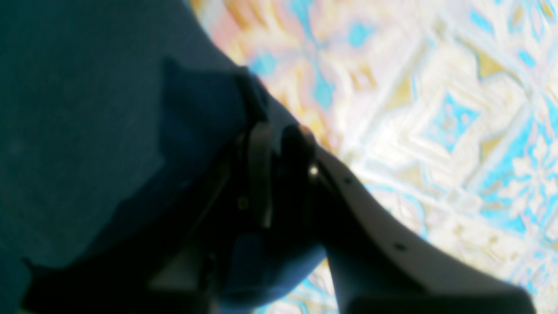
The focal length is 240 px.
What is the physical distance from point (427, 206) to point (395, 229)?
0.358ft

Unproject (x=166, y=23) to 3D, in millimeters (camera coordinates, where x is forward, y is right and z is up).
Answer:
(91, -43, 51)

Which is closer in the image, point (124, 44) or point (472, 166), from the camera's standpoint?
point (124, 44)

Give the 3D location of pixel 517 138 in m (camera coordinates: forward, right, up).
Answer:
(0.142, 0.144, 0.012)

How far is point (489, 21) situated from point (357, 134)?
8.5 centimetres

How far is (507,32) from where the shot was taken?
0.120 meters

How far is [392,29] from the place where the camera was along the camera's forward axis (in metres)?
0.111

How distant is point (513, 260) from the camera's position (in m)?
0.179

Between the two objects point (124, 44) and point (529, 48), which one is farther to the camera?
point (529, 48)

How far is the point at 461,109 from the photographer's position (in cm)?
13.0

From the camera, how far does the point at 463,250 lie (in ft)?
0.547

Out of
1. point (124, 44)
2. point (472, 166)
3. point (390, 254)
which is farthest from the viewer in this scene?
point (472, 166)

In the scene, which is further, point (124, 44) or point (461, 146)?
point (461, 146)

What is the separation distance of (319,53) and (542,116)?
0.144m

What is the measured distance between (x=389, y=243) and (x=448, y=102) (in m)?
0.109

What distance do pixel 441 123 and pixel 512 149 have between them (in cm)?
5.6

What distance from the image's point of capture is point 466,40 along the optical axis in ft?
0.388

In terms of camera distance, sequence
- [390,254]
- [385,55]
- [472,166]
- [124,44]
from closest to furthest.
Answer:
[390,254] < [124,44] < [385,55] < [472,166]

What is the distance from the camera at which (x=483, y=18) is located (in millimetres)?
116

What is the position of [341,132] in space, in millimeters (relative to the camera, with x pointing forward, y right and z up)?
(124, 33, 13)

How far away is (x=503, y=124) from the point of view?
5.41 inches

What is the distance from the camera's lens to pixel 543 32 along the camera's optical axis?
0.402 ft

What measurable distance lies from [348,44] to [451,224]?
0.134m
